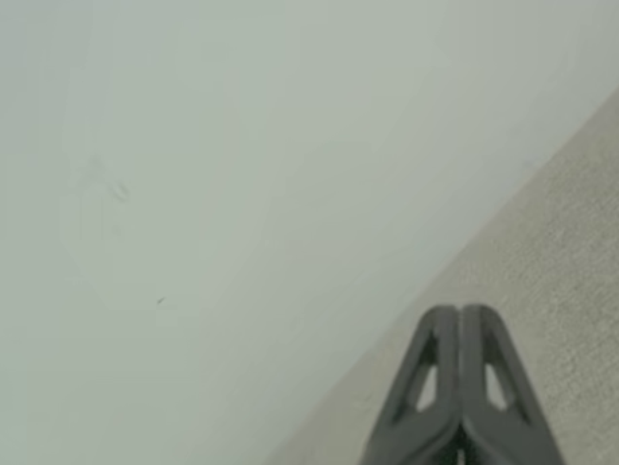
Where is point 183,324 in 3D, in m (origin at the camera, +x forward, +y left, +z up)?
(0.794, 0.140, -0.106)

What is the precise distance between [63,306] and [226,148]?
29.4 centimetres

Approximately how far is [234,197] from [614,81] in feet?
1.254

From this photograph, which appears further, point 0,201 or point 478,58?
point 0,201

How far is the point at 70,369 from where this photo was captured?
86.5 centimetres

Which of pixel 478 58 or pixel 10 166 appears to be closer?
pixel 478 58

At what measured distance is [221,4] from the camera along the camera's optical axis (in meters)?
0.602

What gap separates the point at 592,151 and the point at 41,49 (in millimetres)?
505

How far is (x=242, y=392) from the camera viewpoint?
2.739 feet

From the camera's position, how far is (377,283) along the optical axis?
71.5cm

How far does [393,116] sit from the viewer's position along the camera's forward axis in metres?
0.618

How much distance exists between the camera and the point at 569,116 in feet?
1.903

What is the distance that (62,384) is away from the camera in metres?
0.881

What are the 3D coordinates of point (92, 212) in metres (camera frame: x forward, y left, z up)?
(0.738, 0.217, 0.019)

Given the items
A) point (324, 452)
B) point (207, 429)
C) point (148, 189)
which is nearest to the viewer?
point (324, 452)

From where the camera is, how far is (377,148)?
2.088ft

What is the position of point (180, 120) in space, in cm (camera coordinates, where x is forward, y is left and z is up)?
(66.5, 11.6, 10.4)

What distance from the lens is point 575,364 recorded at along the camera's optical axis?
26.1 cm

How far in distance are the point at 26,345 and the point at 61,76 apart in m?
0.352

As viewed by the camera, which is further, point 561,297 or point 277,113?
point 277,113

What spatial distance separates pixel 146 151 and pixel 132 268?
0.144m

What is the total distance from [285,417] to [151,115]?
0.399 metres

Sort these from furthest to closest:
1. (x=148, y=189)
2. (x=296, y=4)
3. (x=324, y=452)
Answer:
(x=148, y=189) > (x=296, y=4) > (x=324, y=452)
